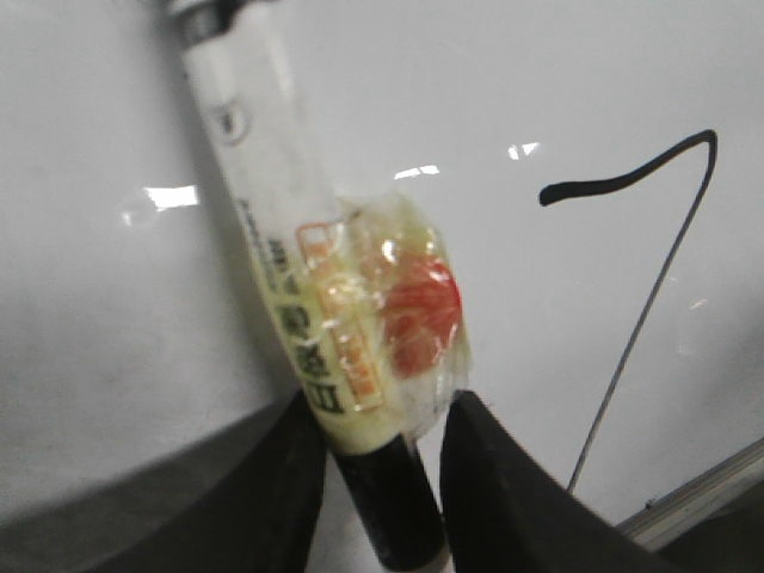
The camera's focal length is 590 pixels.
What translation of the gripper, in its own frame, lands the fingertips on the marker? Answer in a sentence. -> The gripper-frame move from the fingertips to the marker is 5 mm to the left, 34 mm up and 5 mm back.
